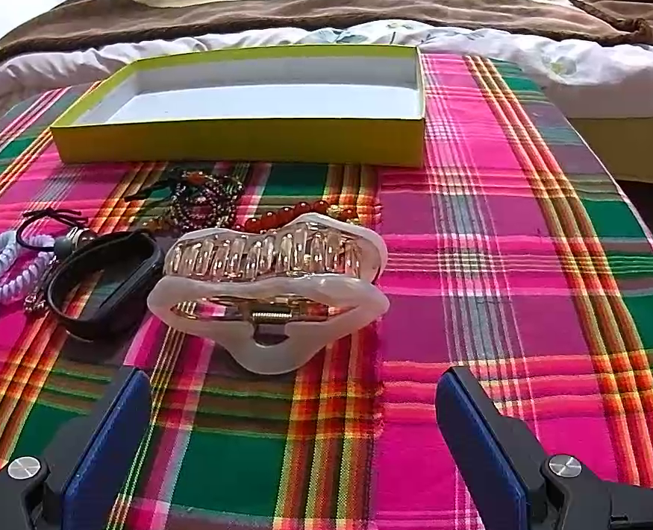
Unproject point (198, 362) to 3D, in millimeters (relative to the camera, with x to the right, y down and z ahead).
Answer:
(-53, 41, 183)

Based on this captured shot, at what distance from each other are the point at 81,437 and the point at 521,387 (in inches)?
6.09

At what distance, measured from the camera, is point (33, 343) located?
190 millimetres

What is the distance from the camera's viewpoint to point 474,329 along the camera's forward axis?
18.9 centimetres

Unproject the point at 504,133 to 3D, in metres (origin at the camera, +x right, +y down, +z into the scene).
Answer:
(0.132, -0.096, 0.312)

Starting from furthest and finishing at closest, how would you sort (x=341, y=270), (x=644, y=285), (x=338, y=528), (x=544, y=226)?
(x=544, y=226)
(x=644, y=285)
(x=341, y=270)
(x=338, y=528)

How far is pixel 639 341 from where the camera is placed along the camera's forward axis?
6.87 inches

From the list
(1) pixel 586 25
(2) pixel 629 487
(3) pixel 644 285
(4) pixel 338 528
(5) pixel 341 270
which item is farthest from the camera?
(1) pixel 586 25

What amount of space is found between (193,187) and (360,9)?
2.312 feet

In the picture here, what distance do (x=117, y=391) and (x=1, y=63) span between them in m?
0.94

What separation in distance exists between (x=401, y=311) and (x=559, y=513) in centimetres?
13.6

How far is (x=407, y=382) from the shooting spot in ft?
0.56

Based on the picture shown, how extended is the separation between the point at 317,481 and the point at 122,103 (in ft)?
1.26

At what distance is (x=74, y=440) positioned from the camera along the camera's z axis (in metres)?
0.08

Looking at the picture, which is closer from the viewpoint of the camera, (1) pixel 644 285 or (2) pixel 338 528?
(2) pixel 338 528

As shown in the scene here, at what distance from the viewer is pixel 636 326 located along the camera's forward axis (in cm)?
18.1

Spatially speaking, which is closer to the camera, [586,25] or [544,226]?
[544,226]

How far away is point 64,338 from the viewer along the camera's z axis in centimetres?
19.3

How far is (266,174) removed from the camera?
283 millimetres

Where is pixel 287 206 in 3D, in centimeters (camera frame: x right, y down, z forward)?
(-2.2, -3.3, 25.9)

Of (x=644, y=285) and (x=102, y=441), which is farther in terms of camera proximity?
(x=644, y=285)

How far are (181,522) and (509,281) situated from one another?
0.571ft

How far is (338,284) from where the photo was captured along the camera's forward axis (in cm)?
15.3
